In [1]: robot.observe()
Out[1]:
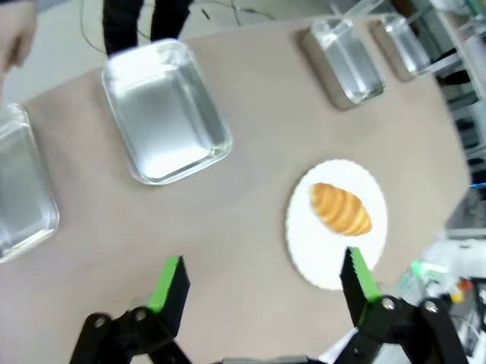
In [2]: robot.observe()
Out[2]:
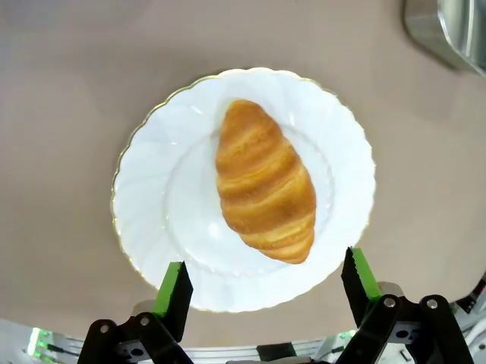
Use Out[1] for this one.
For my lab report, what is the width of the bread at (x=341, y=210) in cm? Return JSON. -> {"answer_cm": 6.9}
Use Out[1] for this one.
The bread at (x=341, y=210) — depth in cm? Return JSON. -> {"answer_cm": 41.4}
